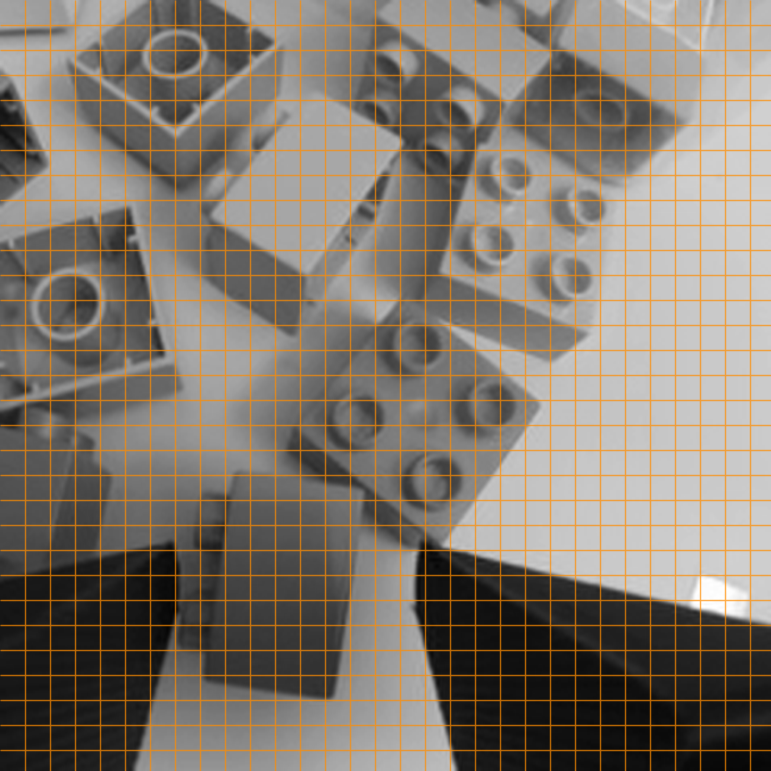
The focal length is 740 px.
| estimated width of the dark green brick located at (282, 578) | 1.9 cm |
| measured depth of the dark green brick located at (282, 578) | 10.2 cm |
